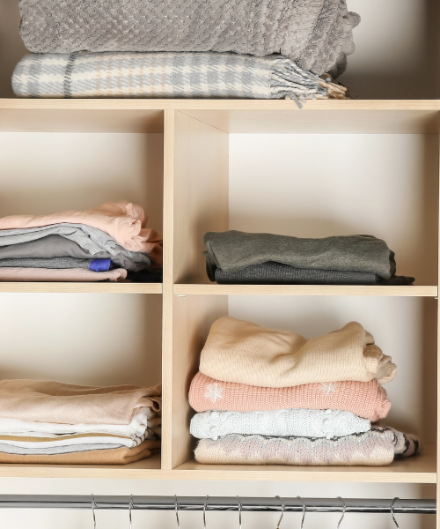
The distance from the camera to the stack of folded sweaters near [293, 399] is 137.0 cm.
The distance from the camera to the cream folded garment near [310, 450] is 136.7 cm.
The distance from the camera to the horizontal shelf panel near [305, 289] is 133.2 cm.
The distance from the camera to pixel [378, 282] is 136.9 cm.
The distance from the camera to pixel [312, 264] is 133.7 cm.
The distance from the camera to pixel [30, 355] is 164.2 cm.
